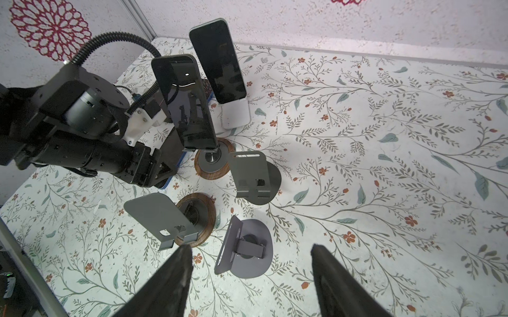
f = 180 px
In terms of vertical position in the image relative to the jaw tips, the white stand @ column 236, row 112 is further up.
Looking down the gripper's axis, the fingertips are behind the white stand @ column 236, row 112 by 36.0 cm.
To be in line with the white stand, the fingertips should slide 3.3 cm left.
